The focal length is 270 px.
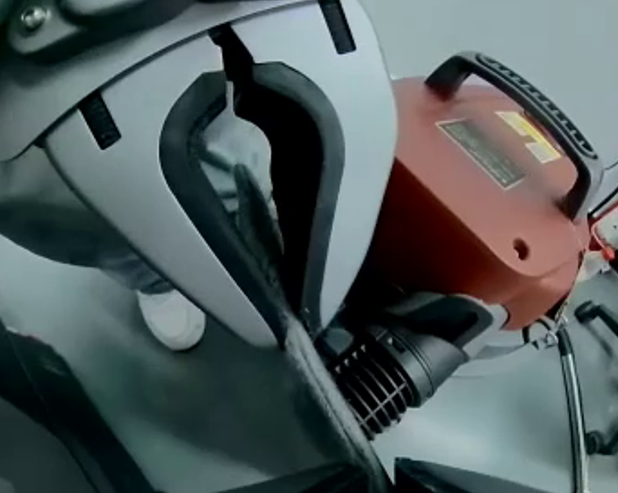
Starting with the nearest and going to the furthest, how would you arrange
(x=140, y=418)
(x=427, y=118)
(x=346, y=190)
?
(x=346, y=190) < (x=427, y=118) < (x=140, y=418)

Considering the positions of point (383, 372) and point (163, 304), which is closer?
point (383, 372)

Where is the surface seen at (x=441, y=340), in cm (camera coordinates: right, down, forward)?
(7.0, 4.9, 12.8)

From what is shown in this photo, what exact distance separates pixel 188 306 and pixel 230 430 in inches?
9.95

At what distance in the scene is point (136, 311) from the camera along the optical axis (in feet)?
1.869

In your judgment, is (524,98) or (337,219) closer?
(337,219)

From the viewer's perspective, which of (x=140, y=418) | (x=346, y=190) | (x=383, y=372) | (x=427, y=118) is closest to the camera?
(x=346, y=190)

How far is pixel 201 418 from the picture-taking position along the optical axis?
0.457 m

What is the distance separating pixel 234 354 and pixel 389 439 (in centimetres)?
35.3

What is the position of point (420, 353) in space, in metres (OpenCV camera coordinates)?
(0.057, 0.054, 0.125)

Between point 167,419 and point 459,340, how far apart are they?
56.4cm

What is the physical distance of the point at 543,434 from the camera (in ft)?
1.272

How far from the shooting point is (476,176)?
0.138 metres

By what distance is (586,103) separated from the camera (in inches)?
20.10

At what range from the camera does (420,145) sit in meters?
0.144

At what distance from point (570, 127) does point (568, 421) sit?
2.502ft

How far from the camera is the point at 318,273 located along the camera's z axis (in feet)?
0.310

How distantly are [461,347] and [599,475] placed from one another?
898mm

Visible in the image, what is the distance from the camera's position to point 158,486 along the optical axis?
38.6 cm

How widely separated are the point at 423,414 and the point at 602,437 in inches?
21.29

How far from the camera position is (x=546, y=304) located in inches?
5.44

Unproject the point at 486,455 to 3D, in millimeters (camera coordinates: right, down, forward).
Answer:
(366, 436, 380)

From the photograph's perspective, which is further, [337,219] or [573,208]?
[573,208]
